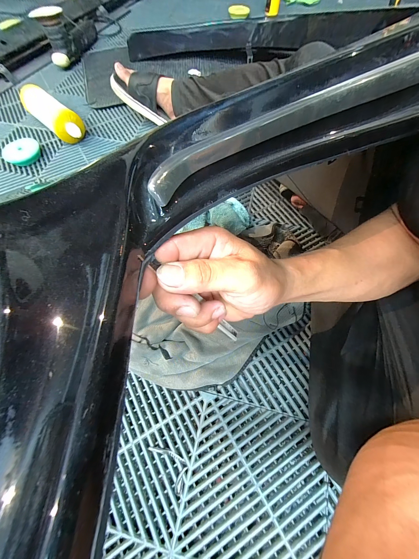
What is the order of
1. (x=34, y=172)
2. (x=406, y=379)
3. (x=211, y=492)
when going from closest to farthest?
(x=406, y=379) → (x=211, y=492) → (x=34, y=172)

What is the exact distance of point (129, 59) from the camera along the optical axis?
32.52 inches

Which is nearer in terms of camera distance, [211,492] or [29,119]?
[211,492]

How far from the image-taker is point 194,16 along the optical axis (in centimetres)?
107.9

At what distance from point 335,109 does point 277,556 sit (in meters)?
0.511

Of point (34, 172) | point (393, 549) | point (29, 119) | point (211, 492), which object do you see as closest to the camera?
point (393, 549)

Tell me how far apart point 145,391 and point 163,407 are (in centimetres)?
4.2

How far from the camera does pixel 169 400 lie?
1.209 ft

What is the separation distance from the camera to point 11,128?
2.193ft

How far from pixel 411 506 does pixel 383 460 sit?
33 mm

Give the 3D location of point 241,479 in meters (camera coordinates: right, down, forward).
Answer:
(0.048, 0.297, 0.319)

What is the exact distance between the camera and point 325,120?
175 millimetres

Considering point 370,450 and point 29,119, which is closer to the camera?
point 370,450

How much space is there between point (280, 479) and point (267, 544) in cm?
7.2

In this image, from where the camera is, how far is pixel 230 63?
0.832 meters

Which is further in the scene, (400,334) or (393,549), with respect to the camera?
(400,334)

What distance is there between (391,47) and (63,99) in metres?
0.957

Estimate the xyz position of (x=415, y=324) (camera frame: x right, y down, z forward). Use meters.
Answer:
(0.276, 0.060, 0.289)

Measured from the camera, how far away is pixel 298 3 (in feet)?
3.404

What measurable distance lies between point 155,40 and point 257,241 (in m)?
0.912

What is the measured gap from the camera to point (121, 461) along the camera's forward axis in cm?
33.4

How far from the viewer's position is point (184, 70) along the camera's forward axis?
2.587 ft

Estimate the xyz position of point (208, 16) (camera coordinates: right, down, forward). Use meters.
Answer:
(-0.004, -1.341, 1.096)
